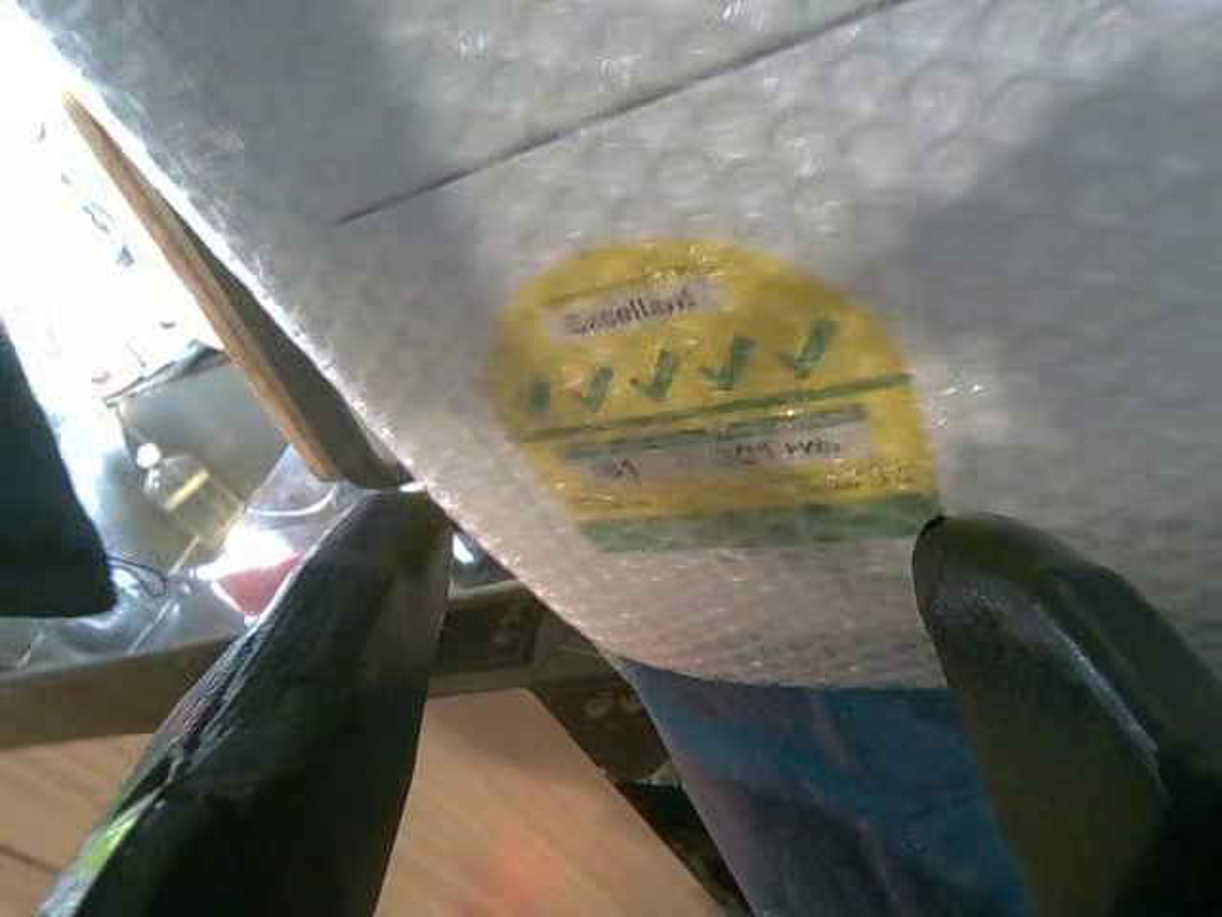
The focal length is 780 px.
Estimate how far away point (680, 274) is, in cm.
12.2
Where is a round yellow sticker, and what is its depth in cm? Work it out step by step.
Position in the image: (701, 396)
Edge pixels: (498, 400), (910, 386)
Apparent span = sqrt((910 - 498)^2 + (400 - 386)^2) = 412 px
Physical span: about 7.7 cm
Depth = focal length * physical span / apparent span = 780 * 7.7 / 412 = 14.6 cm
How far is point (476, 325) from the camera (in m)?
0.14
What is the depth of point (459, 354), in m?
0.15
